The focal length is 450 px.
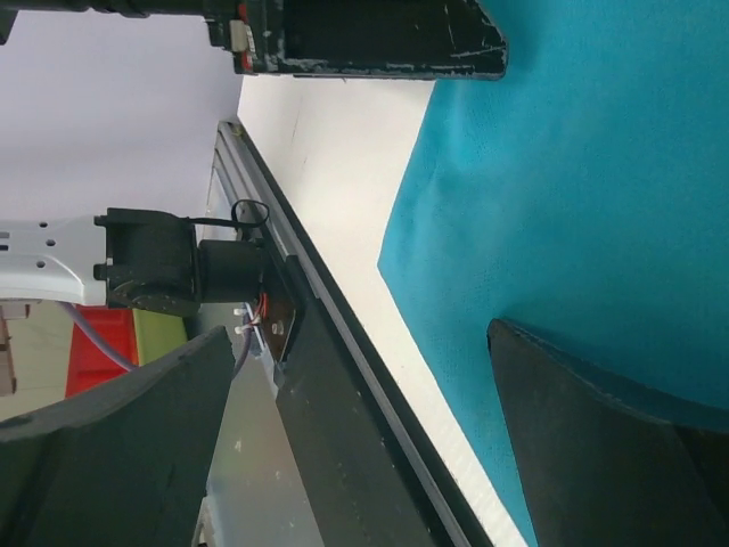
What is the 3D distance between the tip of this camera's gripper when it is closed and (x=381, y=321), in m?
0.13

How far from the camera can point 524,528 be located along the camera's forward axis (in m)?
0.18

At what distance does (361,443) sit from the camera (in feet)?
0.97

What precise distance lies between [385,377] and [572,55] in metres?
0.20

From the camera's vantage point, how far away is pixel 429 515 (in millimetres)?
244

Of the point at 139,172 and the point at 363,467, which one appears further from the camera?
the point at 139,172

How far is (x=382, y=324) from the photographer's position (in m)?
0.28

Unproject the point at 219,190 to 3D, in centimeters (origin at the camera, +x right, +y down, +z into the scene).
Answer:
(-22.3, -13.9, 67.7)

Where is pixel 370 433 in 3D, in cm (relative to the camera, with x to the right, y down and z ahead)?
(0.4, 9.8, 28.7)

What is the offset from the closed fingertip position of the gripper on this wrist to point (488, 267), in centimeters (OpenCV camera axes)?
(5.3, -2.4, 3.8)

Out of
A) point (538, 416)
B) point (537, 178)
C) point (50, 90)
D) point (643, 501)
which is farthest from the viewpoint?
point (50, 90)

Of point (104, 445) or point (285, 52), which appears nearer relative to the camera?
point (104, 445)

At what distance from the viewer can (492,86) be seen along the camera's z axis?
0.18m

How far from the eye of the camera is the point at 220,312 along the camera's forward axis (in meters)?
0.63

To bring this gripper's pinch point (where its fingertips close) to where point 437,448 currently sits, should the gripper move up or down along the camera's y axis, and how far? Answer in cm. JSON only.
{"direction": "down", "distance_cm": 7.1}

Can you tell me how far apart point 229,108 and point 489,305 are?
62.2 centimetres

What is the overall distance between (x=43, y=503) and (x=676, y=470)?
0.289 ft

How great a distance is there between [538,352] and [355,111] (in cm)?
24.8

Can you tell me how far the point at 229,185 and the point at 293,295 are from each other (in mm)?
298

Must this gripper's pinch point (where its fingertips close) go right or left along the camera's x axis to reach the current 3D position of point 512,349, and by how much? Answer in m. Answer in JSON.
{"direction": "right", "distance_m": 0.044}

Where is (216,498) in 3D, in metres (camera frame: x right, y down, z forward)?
(-0.224, 0.326, 0.668)

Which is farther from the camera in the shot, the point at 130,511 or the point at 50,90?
the point at 50,90

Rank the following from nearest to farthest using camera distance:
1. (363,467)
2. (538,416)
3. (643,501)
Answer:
(643,501), (538,416), (363,467)

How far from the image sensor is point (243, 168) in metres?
0.56

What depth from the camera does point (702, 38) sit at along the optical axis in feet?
0.39

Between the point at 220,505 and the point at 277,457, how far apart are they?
0.29m

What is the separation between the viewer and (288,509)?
41.5 centimetres
